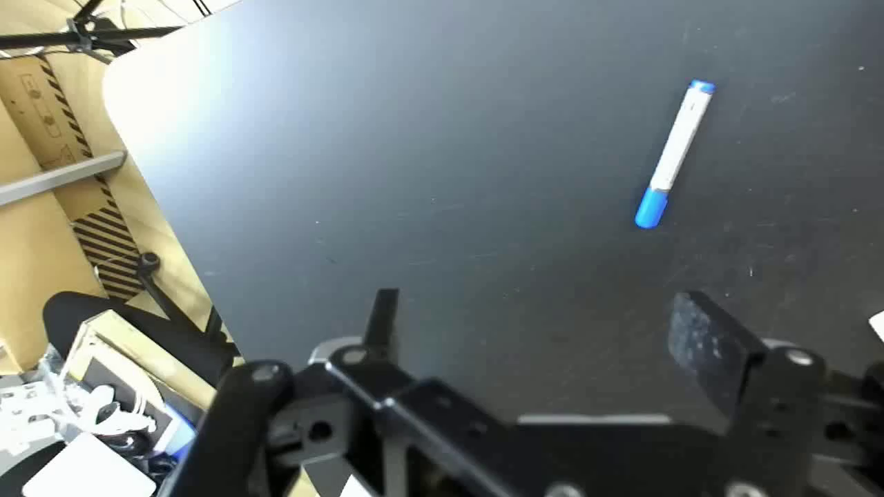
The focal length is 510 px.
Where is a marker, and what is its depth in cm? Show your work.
Pixel: (679, 148)
Edge pixels: (643, 228), (704, 81)
Span in the image = sqrt((704 - 643)^2 + (228 - 81)^2) = 159 px
True span ≈ 13.3 cm
Depth = focal length * true span / span in the image = 510 * 13.3 / 159 = 42.7 cm
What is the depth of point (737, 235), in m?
0.46
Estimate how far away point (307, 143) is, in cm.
52.5
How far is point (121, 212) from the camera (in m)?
1.65
